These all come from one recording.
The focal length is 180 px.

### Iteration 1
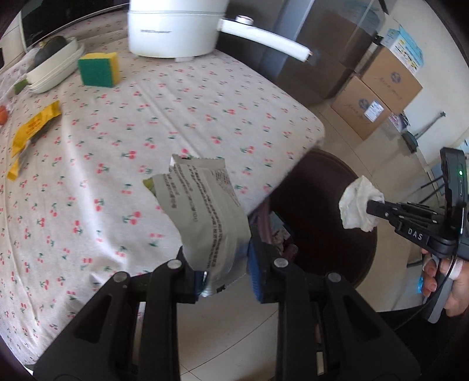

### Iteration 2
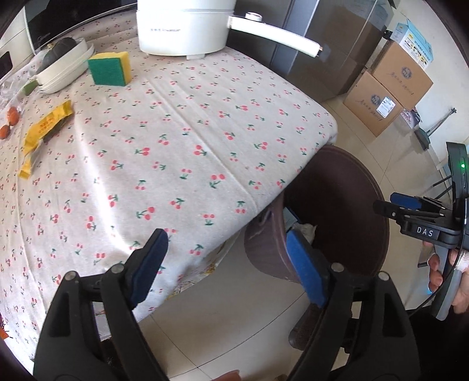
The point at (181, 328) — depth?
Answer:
About 351mm.
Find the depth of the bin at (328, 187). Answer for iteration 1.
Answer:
Approximately 355mm.
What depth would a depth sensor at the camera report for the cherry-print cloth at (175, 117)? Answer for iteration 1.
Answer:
223mm, roughly.
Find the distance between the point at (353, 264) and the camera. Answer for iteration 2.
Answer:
283mm, roughly.
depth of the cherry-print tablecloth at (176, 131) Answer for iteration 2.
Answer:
Roughly 209mm from the viewpoint.
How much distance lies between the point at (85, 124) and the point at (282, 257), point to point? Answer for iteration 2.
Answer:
It comes to 331mm.
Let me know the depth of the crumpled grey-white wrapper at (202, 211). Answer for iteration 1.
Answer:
80mm from the camera.
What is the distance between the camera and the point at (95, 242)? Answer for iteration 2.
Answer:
That's 147mm.
